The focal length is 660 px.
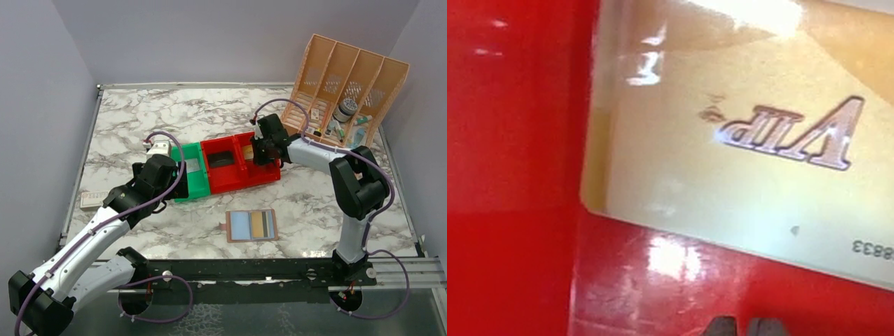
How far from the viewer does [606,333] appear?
16.6 centimetres

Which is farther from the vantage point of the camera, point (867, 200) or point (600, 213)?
point (600, 213)

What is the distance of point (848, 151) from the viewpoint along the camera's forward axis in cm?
13.1

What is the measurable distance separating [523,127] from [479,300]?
3.5cm

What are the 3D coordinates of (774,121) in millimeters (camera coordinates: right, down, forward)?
(21, -9, 136)

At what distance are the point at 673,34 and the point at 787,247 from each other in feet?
0.164

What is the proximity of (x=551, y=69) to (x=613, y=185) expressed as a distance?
2.8 centimetres

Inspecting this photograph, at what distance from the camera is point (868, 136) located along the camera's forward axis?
129 millimetres

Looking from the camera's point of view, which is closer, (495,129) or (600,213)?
(495,129)

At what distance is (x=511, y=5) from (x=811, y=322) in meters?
0.090

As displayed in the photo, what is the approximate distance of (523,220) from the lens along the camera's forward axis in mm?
144

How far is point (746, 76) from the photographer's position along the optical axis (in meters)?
0.136

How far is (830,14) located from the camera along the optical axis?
13.0cm

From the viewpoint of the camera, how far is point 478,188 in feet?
0.427

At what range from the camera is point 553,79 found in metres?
0.143

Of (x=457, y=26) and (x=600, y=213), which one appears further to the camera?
(x=600, y=213)

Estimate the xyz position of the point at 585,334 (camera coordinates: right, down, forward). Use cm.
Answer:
(-2.1, 4.2, 16.8)

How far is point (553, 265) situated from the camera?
0.515ft

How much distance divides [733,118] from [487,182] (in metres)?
0.049

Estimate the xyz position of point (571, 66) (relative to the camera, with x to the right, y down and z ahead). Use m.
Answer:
(-0.020, -0.021, 0.147)

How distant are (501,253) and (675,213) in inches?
1.44
